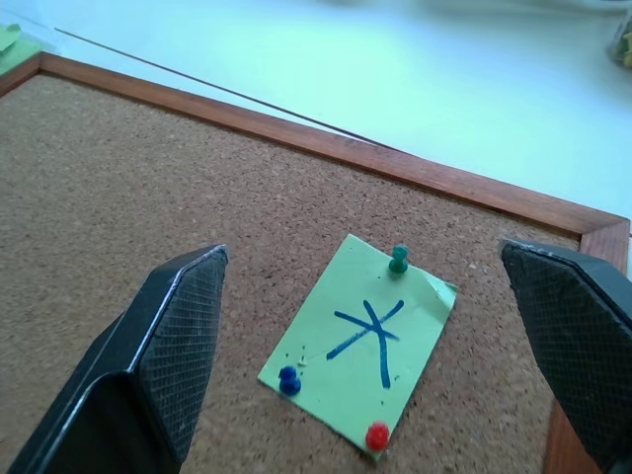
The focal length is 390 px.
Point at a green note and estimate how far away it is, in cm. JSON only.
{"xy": [332, 341], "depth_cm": 15.1}
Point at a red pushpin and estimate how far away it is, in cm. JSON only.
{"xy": [376, 438], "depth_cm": 12.7}
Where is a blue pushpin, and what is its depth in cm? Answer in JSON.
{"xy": [398, 266], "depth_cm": 16.3}
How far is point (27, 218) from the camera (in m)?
0.198
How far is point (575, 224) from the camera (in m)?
0.173
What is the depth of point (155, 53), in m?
0.281
